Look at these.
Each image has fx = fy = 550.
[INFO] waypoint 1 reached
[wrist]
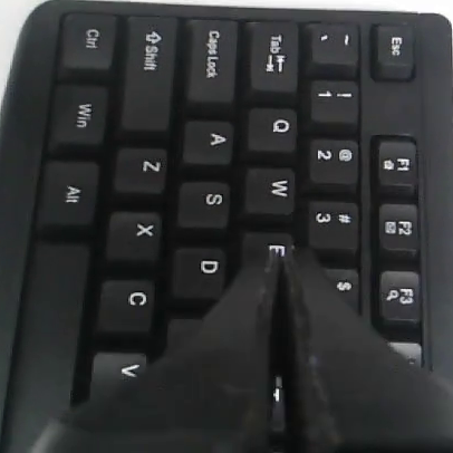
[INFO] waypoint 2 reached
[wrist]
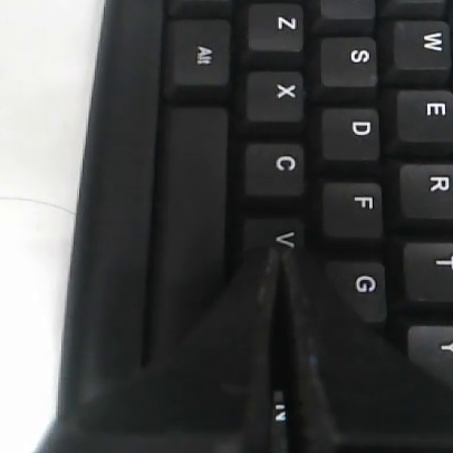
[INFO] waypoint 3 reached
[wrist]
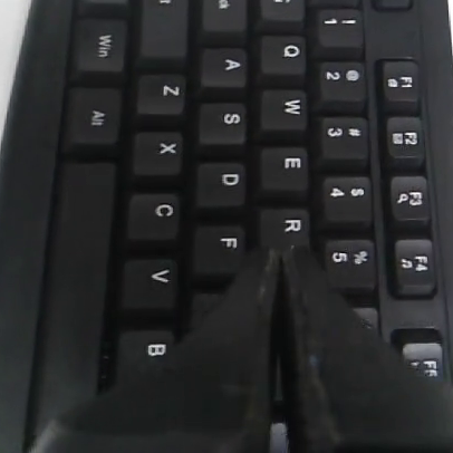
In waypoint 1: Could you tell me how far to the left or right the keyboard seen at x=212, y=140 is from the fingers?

Just about 1.8 cm to the left.

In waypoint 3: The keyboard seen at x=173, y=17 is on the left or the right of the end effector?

Left for the keyboard seen at x=173, y=17.

